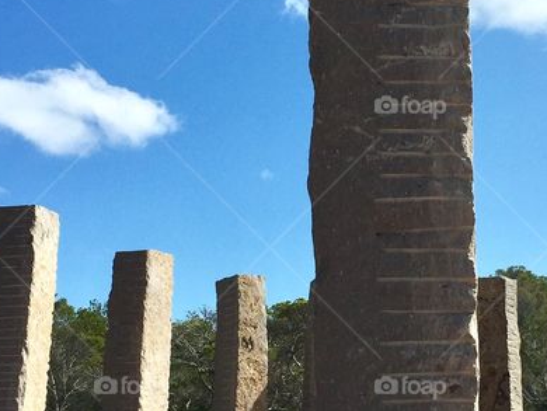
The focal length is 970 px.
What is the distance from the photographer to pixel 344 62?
237 inches

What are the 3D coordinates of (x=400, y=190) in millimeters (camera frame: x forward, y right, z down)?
(5720, 754, -93)

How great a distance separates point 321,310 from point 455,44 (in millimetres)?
1814

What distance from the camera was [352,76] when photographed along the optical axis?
235 inches

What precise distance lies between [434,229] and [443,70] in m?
0.99

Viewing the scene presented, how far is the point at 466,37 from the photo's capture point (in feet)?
19.3

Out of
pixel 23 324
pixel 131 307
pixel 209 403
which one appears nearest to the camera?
pixel 23 324

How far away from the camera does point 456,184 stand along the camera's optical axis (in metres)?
5.69

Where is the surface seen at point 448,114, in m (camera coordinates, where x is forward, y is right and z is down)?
(5.77, 1.05, -0.55)

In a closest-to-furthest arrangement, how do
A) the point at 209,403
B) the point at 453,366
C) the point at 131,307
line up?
1. the point at 453,366
2. the point at 131,307
3. the point at 209,403

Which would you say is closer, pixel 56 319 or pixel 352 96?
pixel 352 96

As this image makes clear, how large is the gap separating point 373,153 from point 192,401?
2306 centimetres

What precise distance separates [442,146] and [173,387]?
2354cm

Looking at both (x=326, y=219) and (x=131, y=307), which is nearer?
(x=326, y=219)

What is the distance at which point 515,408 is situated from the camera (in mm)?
17310

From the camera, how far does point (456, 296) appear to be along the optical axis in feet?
18.3

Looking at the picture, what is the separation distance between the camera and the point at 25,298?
42.3 ft

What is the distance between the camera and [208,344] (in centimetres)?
3054

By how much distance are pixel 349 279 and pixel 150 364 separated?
415 inches

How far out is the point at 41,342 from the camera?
1326 centimetres

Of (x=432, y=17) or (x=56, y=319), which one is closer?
(x=432, y=17)

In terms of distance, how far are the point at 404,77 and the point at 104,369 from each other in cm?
1092

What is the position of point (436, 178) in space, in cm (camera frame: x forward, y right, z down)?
(570, 97, -16)
